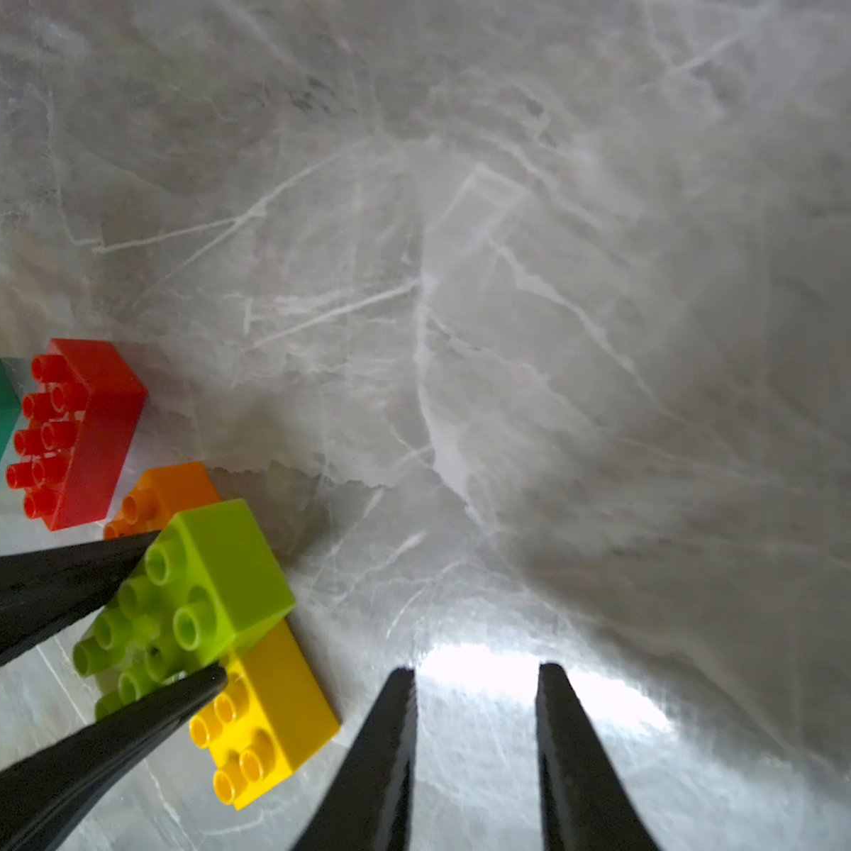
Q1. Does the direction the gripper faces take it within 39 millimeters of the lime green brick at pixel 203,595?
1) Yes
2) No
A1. 2

